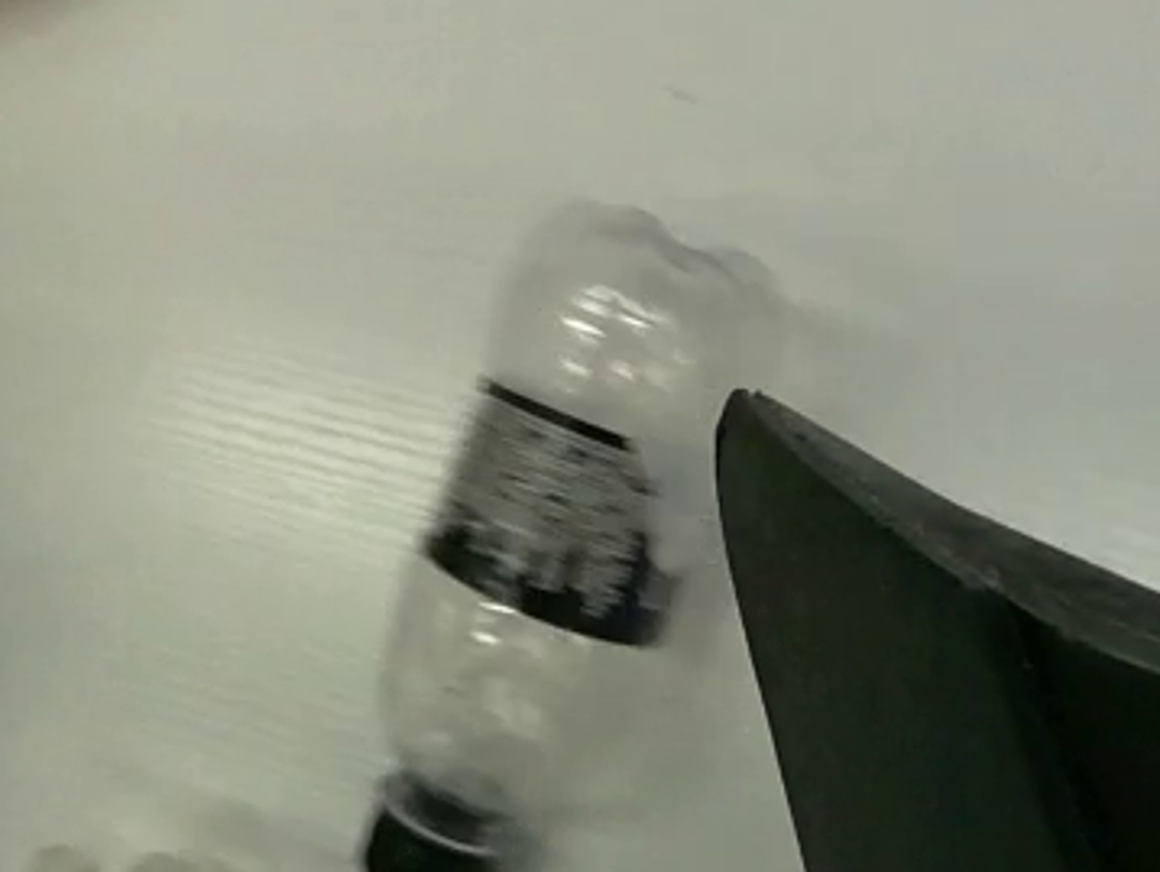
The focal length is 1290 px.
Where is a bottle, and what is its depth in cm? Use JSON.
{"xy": [568, 533], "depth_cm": 25.2}
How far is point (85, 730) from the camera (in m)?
0.342
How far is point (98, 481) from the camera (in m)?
0.363
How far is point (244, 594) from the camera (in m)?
0.337
